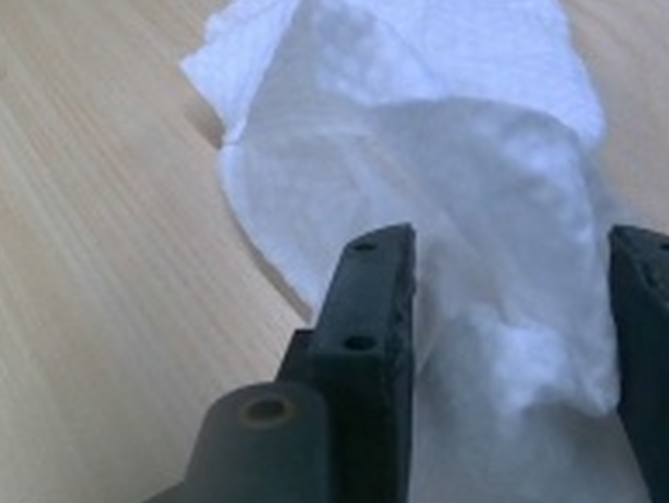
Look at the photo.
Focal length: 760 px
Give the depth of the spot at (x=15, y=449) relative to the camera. 14.1 centimetres.
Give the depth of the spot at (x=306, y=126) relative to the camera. 12.7 centimetres.
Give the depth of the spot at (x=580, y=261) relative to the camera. 8.6 centimetres.
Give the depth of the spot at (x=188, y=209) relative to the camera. 16.2 centimetres.
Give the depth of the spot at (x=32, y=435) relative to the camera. 14.2 centimetres.
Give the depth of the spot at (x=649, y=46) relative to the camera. 15.1 centimetres.
